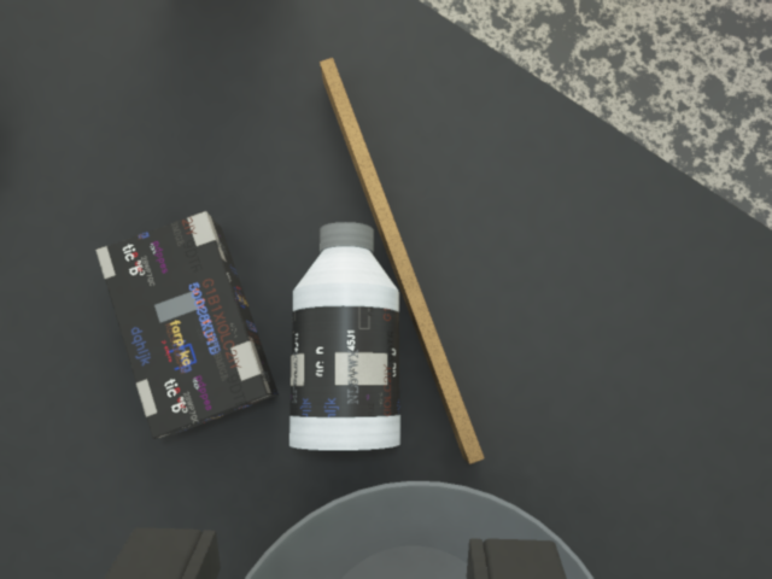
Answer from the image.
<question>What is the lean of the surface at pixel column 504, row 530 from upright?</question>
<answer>approx. 38 deg</answer>
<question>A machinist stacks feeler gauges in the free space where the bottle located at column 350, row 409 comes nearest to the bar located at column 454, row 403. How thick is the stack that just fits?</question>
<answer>approx. 0.005m</answer>
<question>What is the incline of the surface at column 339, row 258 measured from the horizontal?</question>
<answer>approx. 36 deg</answer>
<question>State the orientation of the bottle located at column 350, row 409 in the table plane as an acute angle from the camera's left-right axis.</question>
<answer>approx. 90 deg</answer>
